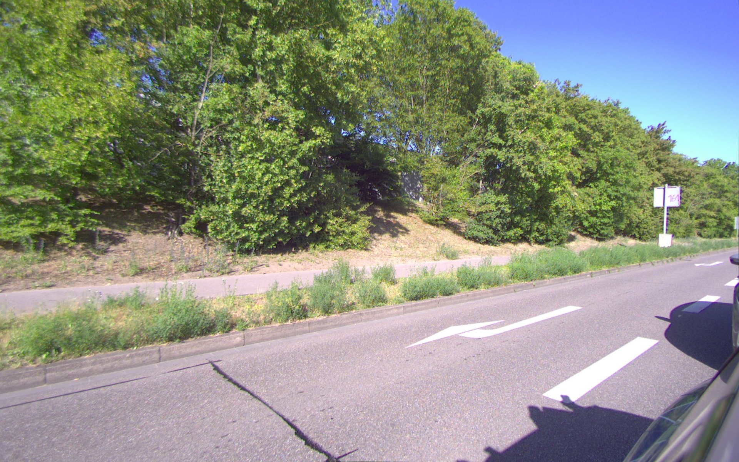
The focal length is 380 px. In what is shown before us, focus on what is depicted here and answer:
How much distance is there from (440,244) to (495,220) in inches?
140

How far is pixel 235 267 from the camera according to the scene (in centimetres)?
949

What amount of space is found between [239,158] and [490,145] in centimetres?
1161

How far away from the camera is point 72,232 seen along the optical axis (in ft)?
26.6

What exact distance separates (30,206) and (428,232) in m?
13.4

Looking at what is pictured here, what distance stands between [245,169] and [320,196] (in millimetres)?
3525

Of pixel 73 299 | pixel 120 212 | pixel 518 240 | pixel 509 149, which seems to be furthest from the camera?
pixel 518 240

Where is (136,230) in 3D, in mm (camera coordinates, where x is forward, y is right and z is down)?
(9893, -5897, 107)

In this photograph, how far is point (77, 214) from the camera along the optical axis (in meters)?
8.56

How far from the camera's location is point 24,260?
7.58 meters

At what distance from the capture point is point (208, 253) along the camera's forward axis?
9.50 m

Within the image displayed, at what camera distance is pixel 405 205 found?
66.7ft

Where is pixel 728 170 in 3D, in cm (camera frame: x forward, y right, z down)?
(6781, 6453, -962)

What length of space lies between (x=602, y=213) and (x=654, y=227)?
11.8 metres

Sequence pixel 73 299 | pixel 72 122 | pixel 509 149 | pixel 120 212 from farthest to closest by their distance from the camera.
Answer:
pixel 509 149 > pixel 120 212 > pixel 72 122 > pixel 73 299

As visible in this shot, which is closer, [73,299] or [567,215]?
[73,299]

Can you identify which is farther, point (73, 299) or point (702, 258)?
point (702, 258)

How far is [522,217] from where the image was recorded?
19.3 m

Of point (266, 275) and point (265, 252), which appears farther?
point (265, 252)

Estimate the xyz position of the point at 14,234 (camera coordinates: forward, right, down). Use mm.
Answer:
(7569, -6929, 151)

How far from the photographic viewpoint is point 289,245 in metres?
12.0

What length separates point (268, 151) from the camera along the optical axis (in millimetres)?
10119

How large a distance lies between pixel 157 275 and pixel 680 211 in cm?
5620
